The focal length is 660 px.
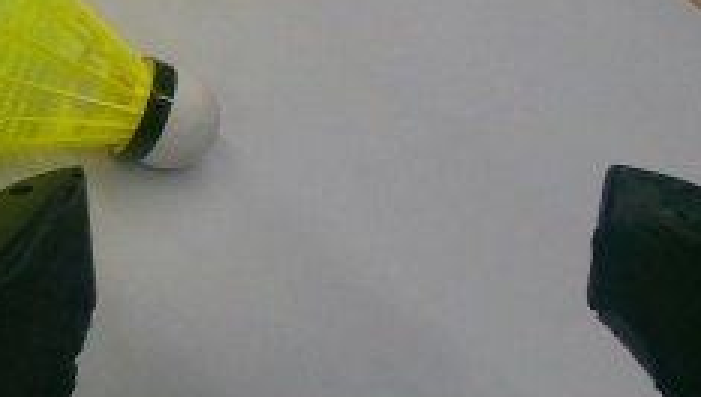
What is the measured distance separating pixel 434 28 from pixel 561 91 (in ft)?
0.195

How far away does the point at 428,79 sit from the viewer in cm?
24.5

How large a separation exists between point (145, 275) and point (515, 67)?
0.184 meters

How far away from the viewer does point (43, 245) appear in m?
0.076

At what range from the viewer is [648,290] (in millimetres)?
89

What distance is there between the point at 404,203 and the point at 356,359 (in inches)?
2.20

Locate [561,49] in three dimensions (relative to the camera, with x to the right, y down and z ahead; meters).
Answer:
(0.093, -0.067, 0.299)

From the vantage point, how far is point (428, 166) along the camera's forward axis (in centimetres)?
21.8

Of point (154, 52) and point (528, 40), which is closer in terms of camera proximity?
point (154, 52)

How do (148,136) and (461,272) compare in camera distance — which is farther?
(461,272)

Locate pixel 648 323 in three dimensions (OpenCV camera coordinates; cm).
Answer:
(3.8, 1.6, 9.0)

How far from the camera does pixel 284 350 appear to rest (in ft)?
0.522

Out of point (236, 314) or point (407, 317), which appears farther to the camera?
point (407, 317)

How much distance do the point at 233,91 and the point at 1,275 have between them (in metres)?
0.141

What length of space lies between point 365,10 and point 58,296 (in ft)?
0.650

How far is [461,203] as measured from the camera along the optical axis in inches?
8.45

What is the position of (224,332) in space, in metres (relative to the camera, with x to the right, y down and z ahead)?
(-0.030, 0.032, 0.155)

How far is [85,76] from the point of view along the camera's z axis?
138 millimetres

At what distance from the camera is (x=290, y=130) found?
0.201 metres

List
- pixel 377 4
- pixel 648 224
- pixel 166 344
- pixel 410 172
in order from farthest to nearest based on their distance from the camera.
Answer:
pixel 377 4
pixel 410 172
pixel 166 344
pixel 648 224

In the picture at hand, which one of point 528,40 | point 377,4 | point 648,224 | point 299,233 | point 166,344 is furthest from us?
point 528,40

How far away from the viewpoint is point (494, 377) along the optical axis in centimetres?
18.2

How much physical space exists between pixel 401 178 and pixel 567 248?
0.061m
